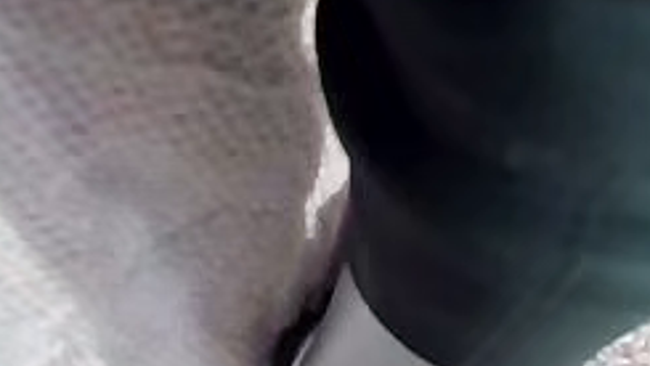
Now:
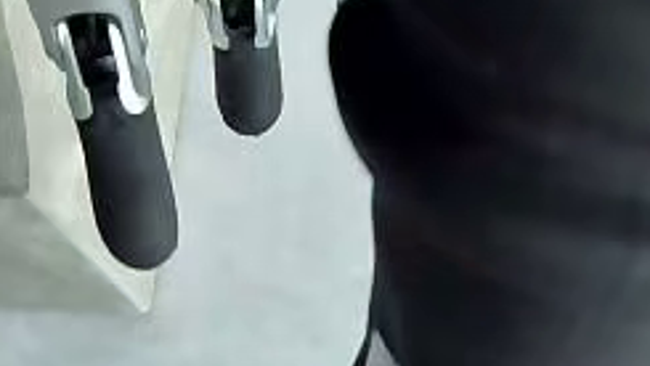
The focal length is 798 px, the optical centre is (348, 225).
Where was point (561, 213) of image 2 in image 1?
on the gripper
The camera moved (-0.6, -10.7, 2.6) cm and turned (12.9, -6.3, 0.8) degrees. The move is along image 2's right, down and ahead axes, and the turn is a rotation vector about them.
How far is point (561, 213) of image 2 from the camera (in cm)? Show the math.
Same point in image 1: it moves with the camera, so can't triangulate
Depth ≈ 5.8 cm
